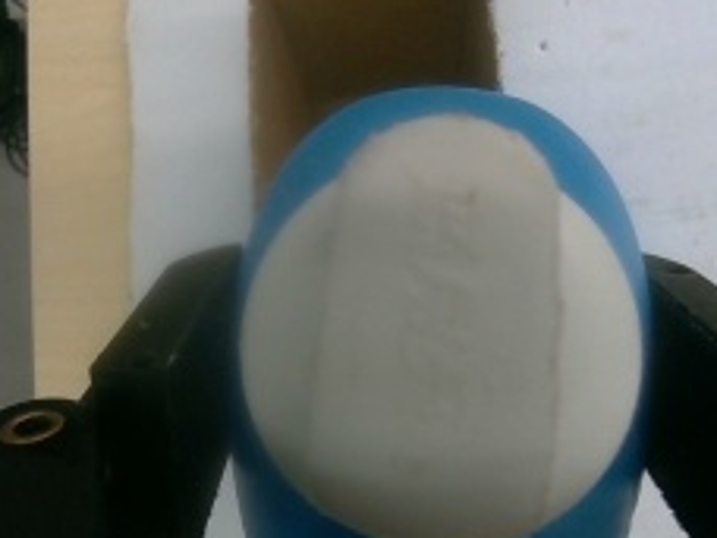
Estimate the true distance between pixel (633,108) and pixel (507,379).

39.9 centimetres

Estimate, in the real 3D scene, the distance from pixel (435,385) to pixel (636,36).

42.4 centimetres

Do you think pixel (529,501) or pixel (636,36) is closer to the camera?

Pixel (529,501)

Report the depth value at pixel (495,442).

6.8 centimetres

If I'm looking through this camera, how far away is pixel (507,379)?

6.8 centimetres

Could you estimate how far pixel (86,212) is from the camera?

47.9 centimetres

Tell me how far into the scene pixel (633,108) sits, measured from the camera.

42.0 centimetres

